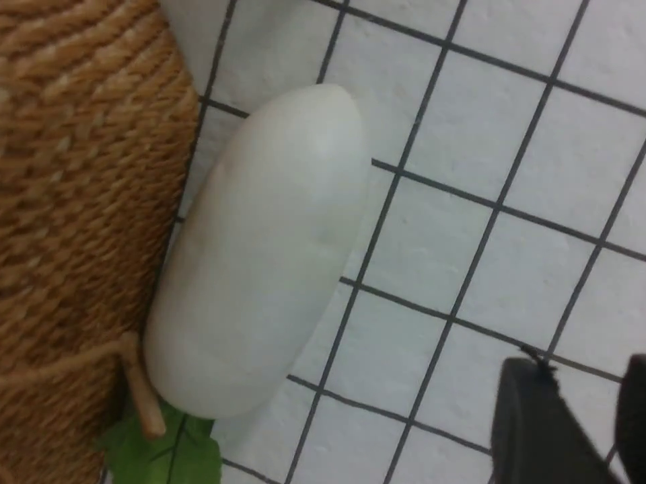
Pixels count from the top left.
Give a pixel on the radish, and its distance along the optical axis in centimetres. (264,255), 19.5 centimeters
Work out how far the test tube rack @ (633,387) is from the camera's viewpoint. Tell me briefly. I can't find the test tube rack in this picture.
